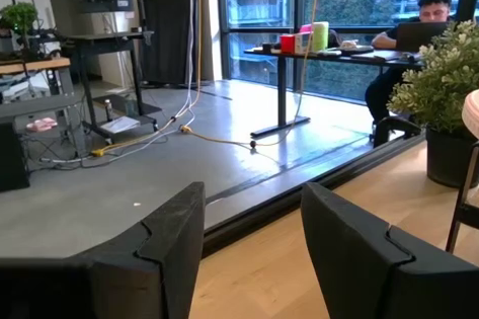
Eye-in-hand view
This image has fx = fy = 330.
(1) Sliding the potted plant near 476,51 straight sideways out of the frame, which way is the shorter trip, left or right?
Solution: right
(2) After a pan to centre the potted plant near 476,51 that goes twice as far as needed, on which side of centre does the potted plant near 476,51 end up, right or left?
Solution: left
